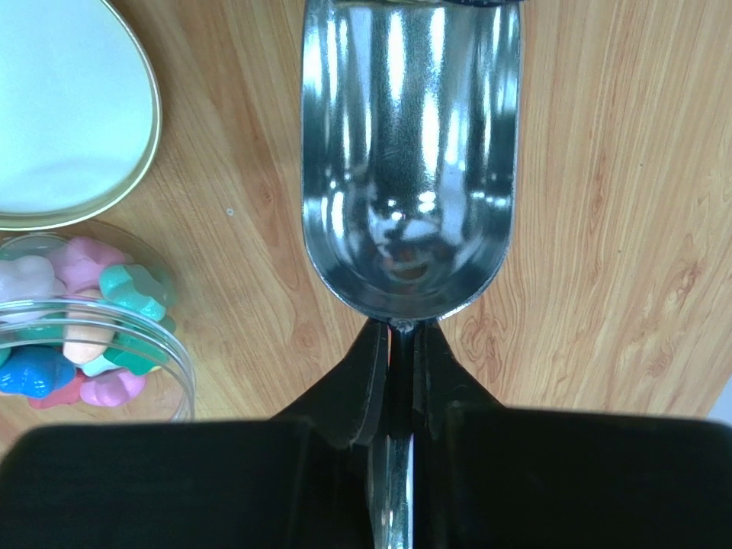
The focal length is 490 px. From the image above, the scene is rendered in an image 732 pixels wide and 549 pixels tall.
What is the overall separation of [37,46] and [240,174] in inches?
2.77

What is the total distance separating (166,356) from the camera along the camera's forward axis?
7.24 inches

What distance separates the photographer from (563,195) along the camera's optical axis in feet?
0.856

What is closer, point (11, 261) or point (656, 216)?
point (11, 261)

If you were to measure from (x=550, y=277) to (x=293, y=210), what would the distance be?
17.6 cm

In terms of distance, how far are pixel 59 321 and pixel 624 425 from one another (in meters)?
0.175

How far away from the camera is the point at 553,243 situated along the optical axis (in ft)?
0.927

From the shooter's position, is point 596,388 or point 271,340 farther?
point 596,388

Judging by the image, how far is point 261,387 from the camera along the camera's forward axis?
269 mm

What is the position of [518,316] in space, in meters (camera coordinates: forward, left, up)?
(0.315, -0.100, -0.028)

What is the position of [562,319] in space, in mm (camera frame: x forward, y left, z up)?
(337, -138, -32)

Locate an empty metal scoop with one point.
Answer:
(410, 171)

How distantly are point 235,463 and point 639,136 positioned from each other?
0.933 feet

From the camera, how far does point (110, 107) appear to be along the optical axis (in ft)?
0.523

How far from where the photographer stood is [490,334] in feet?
1.036

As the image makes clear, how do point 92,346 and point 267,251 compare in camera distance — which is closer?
point 92,346

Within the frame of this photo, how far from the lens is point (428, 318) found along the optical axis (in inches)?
4.57

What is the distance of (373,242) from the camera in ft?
0.393
